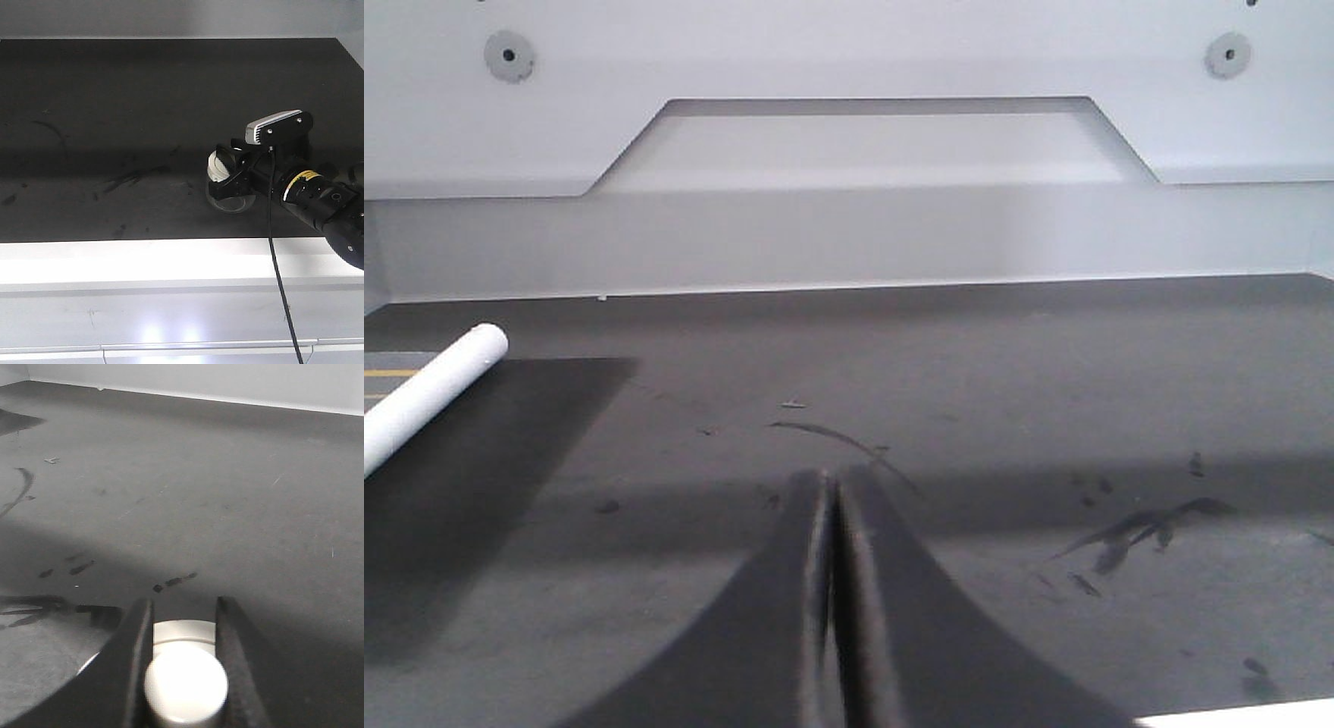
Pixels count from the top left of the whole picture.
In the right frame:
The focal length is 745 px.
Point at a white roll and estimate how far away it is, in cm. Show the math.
Pixel: (434, 393)
Edges: (411, 378), (441, 412)
Size in pixels = sqrt((441 - 411)^2 + (412 - 378)^2) = 45 px
Physical size ≈ 3.5 cm
Distance = focal length * physical size / size in pixels = 745 * 3.5 / 45 = 57.9 cm
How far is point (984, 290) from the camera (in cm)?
98.3
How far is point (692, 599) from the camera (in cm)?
39.2
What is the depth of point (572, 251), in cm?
95.4
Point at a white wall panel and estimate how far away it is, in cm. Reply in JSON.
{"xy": [849, 151], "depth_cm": 94.3}
